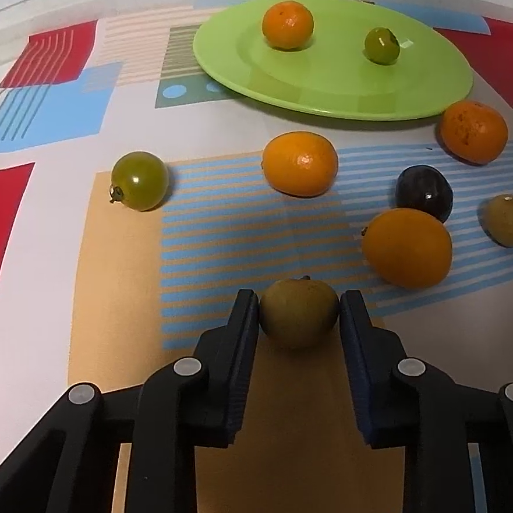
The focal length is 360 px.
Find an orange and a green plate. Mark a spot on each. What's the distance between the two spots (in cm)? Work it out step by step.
Orange: pixel (297, 162), depth ~ 15.7 cm
Green plate: pixel (330, 78), depth ~ 24.2 cm
Difference in the image plane ~ 7.6 cm
Depth difference = 24.2 - 15.7 = 8.5 cm
Total distance = sqrt(difference in the image plane**2 + depth difference**2) = sqrt(7.6**2 + 8.5**2) = 11.4 cm
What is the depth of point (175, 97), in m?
0.224
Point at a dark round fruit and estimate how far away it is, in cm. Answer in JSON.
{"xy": [424, 188], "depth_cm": 15.0}
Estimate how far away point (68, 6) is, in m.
0.268
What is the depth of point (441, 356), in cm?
12.7
